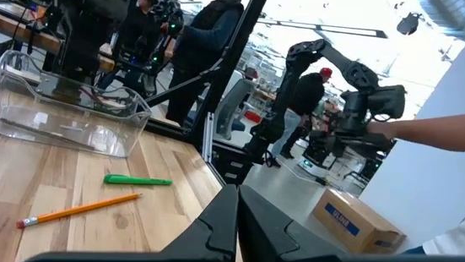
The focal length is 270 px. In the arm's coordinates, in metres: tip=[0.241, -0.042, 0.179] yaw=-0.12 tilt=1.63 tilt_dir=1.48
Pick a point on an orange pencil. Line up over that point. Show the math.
Orange pencil: at (54, 215)
Where the gripper would land: below the image
Gap right in the image ≈ -0.139 m
Gap up in the image ≈ 0.195 m
Image right, in the arm's axes = (cos(yaw), sin(yaw)) = (cos(-0.12), sin(-0.12)) = (0.993, -0.120)
Image up, in the arm's axes = (-sin(yaw), cos(yaw)) = (0.120, 0.993)
Move = gap right × image right + gap up × image up = -0.139 × (0.993, -0.120) + 0.195 × (0.120, 0.993) = (-0.115, 0.210) m
Goal = tip + move = (0.241, -0.042) + (-0.115, 0.210) = (0.126, 0.168) m
Distance to move = √((-0.115)² + 0.210²) = 0.239 m
Lined up before the move (within 0.02 m)? 0.239 ≥ 0.02, so no
